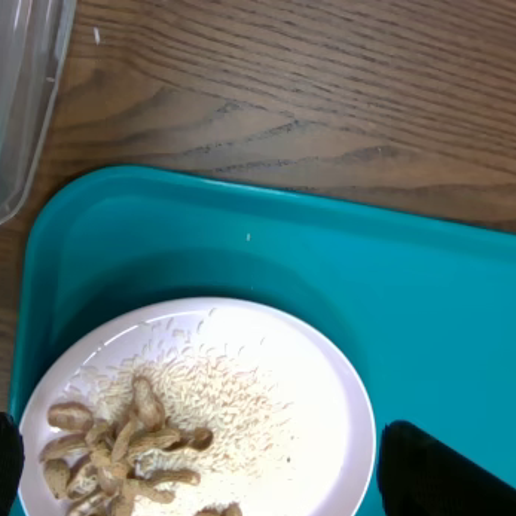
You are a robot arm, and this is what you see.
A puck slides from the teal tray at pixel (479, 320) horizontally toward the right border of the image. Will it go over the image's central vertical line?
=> No.
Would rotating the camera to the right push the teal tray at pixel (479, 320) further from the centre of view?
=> No.
